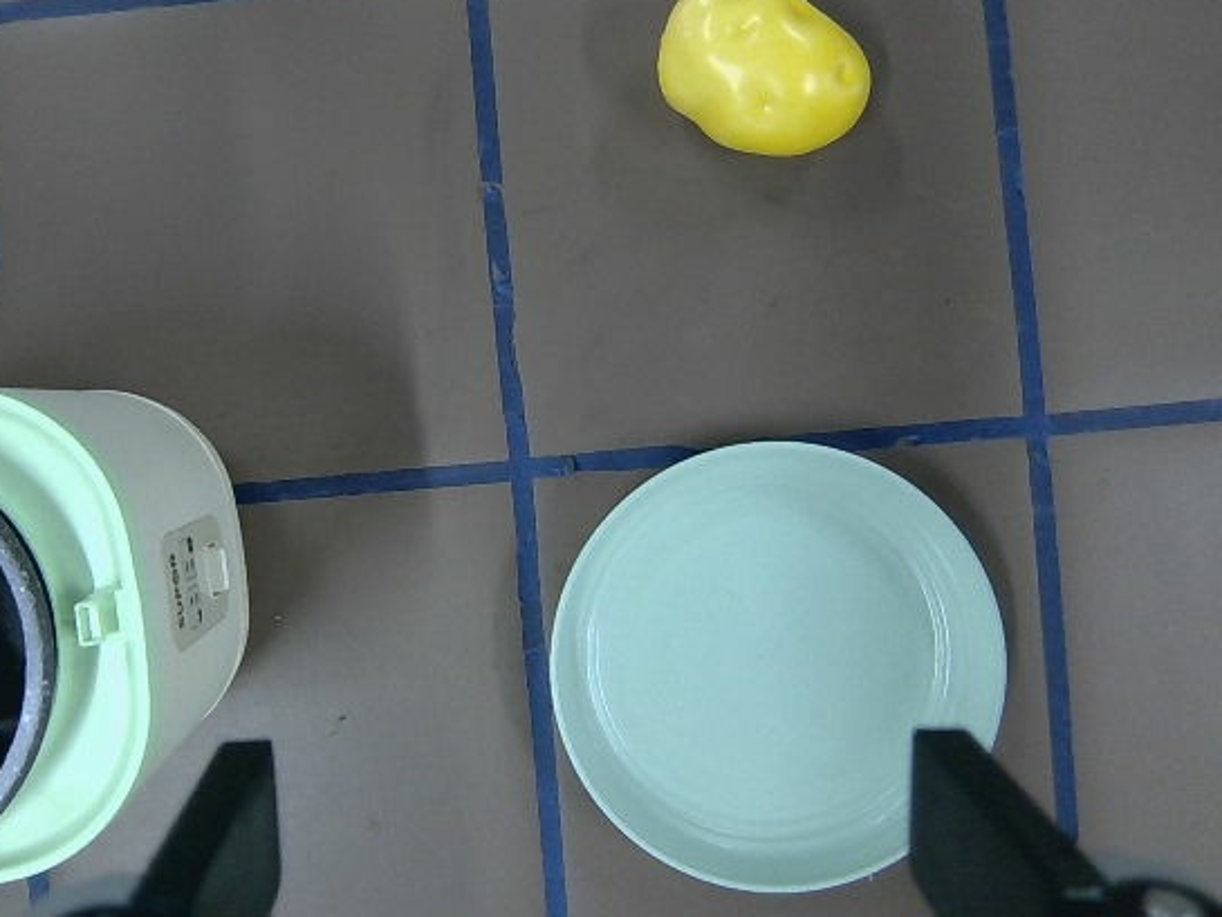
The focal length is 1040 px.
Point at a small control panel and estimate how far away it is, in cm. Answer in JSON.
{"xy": [198, 590], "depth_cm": 39.1}
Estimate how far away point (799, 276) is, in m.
0.481
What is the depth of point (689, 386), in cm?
48.3
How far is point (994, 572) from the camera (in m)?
0.478
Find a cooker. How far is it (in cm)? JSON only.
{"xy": [3, 651], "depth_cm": 44.0}
